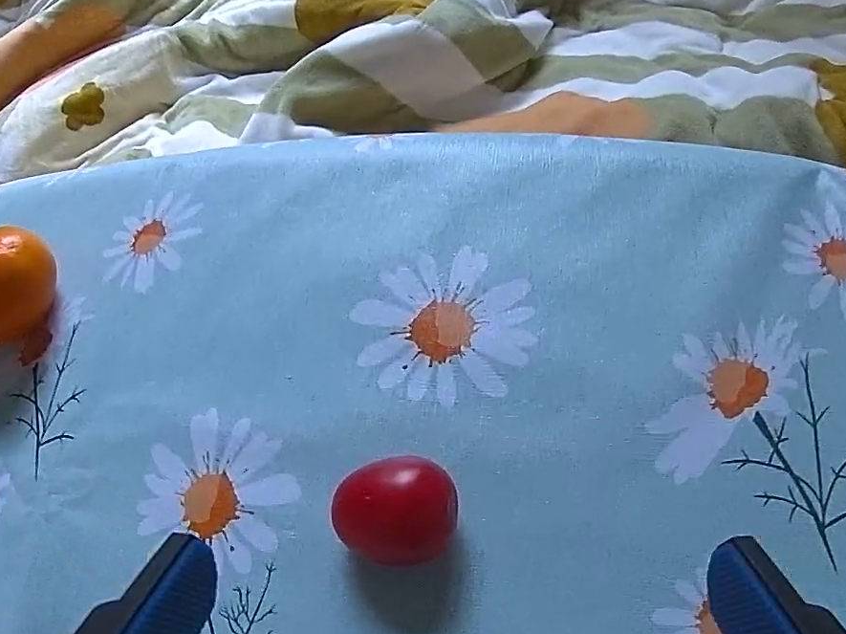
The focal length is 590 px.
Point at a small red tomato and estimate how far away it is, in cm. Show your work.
Location: (395, 508)
Endpoints: (394, 456), (394, 565)
Apparent size = 565 - 456 = 109 px
Actual size ≈ 2.9 cm
Distance from the camera = focal length × actual size / apparent size = 590 × 2.9 / 109 = 15.7 cm
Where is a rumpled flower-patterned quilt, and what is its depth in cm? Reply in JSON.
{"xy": [437, 10], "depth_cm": 45.2}
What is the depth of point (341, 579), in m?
0.17
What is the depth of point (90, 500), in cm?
18.6
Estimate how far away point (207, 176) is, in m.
0.25
